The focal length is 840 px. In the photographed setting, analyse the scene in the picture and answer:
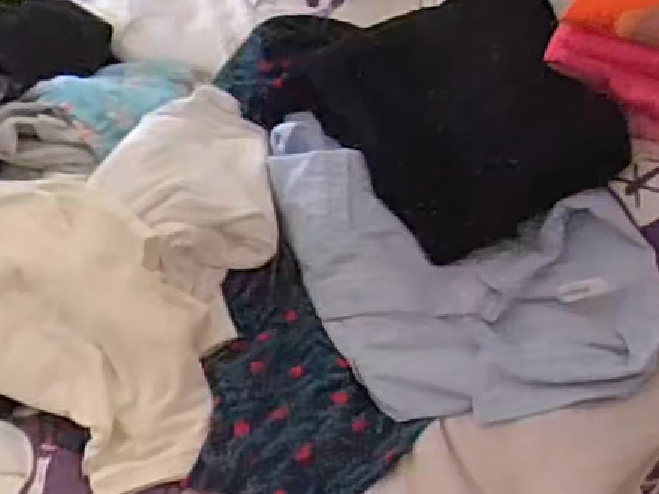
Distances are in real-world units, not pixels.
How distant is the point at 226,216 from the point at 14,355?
0.654 feet

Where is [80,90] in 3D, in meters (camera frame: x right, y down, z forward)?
(-0.233, -0.146, 0.802)

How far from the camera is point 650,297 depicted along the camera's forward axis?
0.62 m

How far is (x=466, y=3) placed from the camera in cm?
77.5

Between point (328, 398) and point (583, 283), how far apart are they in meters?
0.22

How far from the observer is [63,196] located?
2.269 feet

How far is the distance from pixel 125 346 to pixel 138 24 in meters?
0.42

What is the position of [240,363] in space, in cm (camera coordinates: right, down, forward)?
(-6.8, 9.0, 64.9)

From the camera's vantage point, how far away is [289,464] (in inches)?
22.90

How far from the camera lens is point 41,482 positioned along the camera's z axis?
2.040 feet

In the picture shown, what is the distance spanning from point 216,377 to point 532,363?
0.24 meters

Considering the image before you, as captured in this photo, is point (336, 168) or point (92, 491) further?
point (336, 168)

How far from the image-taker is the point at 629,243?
0.64 m

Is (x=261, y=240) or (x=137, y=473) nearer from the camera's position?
(x=137, y=473)

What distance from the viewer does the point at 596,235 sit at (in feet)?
2.13

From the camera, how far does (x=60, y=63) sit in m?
0.96

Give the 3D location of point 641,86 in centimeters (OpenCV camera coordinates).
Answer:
(24.3, -12.5, 64.6)

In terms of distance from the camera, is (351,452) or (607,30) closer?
(351,452)

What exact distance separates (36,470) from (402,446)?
27.4cm

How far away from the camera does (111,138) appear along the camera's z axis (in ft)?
2.49

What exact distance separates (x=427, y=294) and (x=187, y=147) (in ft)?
0.80
